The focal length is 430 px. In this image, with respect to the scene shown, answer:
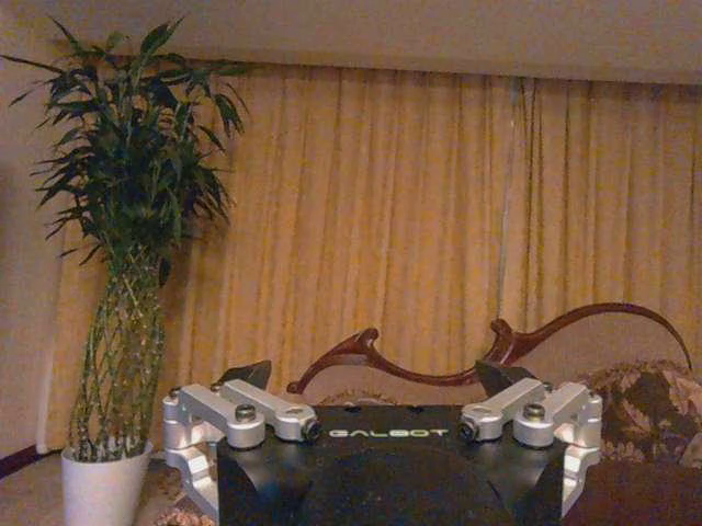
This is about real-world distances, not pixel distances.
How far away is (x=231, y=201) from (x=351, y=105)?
87.3cm

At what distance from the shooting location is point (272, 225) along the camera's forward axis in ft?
8.006

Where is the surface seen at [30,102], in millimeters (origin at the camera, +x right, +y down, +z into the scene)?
(-1642, -840, 2172)

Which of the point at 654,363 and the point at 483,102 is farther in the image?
the point at 483,102

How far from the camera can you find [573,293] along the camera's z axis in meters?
2.373

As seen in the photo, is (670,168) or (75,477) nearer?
(75,477)

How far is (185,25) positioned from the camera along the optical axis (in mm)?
2082

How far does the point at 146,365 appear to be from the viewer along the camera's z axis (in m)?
1.850

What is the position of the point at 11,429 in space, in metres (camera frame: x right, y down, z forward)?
(-1.774, 0.840, 2.216)

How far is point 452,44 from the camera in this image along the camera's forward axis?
210.7 cm

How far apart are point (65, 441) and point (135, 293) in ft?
3.881

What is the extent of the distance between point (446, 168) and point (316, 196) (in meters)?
0.753

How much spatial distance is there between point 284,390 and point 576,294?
1703 mm

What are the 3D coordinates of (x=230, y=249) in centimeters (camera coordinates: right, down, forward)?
(-69.1, -10.4, 243.7)

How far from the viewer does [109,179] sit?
165.1cm

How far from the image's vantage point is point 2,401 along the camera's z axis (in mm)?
2151

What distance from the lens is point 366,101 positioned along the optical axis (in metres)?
2.473

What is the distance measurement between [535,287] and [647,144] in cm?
104.8

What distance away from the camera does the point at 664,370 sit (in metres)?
1.566

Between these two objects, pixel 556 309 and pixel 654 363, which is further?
pixel 556 309

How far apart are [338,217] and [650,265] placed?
5.758ft
